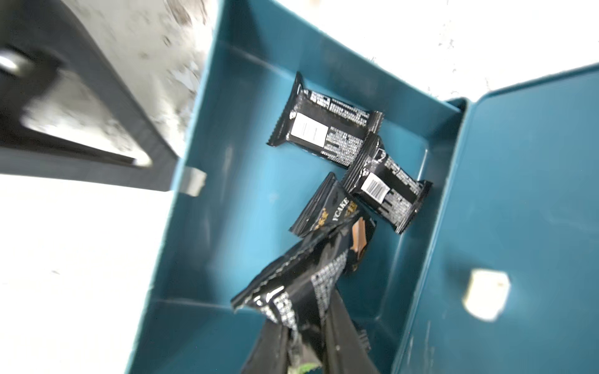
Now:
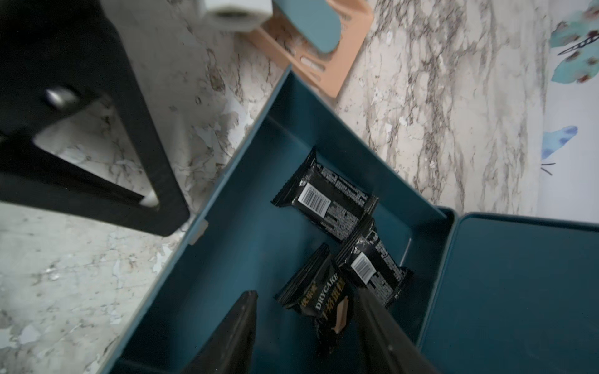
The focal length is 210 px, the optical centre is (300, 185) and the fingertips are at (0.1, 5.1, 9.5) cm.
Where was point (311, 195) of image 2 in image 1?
[304, 126]
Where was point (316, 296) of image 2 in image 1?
[328, 221]
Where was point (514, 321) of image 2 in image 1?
[535, 192]
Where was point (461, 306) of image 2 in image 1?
[475, 194]
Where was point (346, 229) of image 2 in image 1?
[350, 153]
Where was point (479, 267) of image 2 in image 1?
[495, 149]
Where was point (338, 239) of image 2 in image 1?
[344, 165]
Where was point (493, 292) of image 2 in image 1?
[511, 171]
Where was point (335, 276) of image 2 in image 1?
[345, 200]
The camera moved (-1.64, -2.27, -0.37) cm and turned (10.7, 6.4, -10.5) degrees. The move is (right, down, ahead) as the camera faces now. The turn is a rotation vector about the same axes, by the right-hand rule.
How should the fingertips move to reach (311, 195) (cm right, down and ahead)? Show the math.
Match in image 1: (304, 126)
Lens distortion: small, but non-square pixels can throw off triangulation
Estimated depth ≈ 16.5 cm
Right of the camera = (x − centre x) × depth / focal length = (311 − 300) × 16.5 / 210 = 0.9 cm
Down from the camera = (y − centre y) × depth / focal length = (195 − 185) × 16.5 / 210 = 0.8 cm
From the fingertips = (right, down, depth) − fingertips = (0.9, 0.8, 16.5) − (0.1, 5.1, 9.5) = (0.8, -4.3, 7.0) cm
Would closing now pinch that exact spot? no
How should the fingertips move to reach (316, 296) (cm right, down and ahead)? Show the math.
Match in image 1: (328, 221)
Lens distortion: small, but non-square pixels can throw off triangulation
Estimated depth ≈ 15.6 cm
Right of the camera ≈ 1.1 cm
Down from the camera ≈ 7.7 cm
From the fingertips = (right, down, depth) − fingertips = (1.1, 7.7, 15.6) − (0.1, 5.1, 9.5) = (1.0, 2.6, 6.1) cm
Would closing now pinch that exact spot? no
